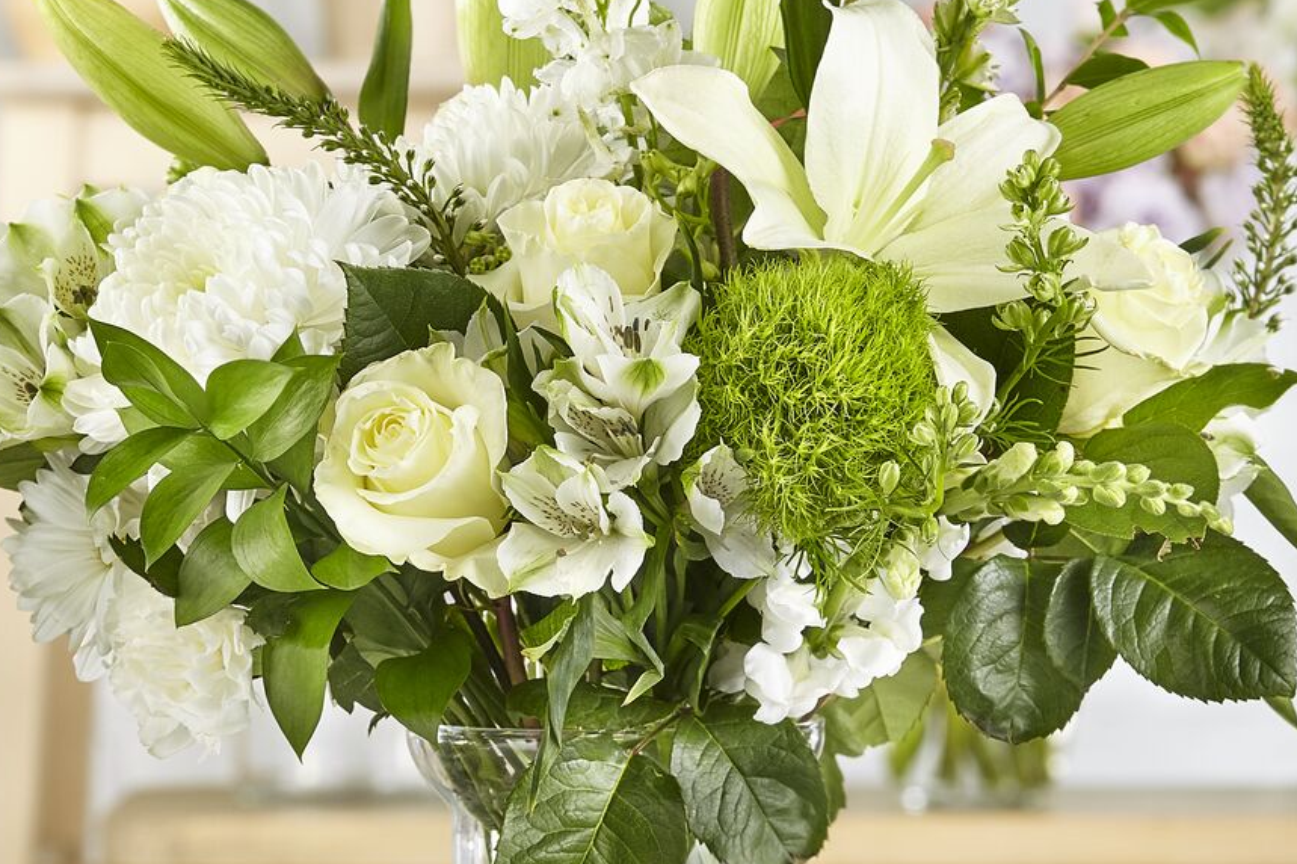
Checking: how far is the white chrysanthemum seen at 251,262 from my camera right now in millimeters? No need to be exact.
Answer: 1036mm
